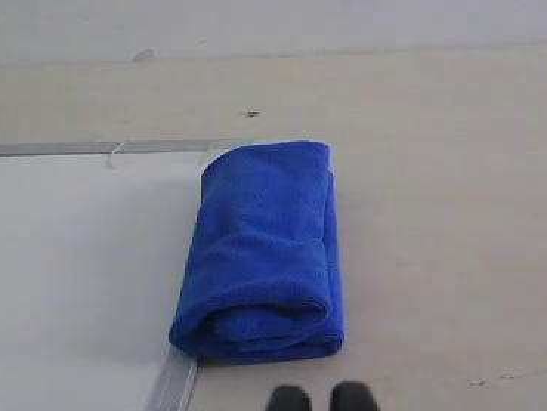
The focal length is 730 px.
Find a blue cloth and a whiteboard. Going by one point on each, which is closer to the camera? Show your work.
Blue cloth: at (260, 293), depth ≈ 34.3 cm
Whiteboard: at (18, 272), depth ≈ 43.2 cm
Compare the depths: 34.3 < 43.2
Closer to the camera: blue cloth
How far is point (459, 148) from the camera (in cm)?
51.7
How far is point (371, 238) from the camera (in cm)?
43.7
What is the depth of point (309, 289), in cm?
34.5
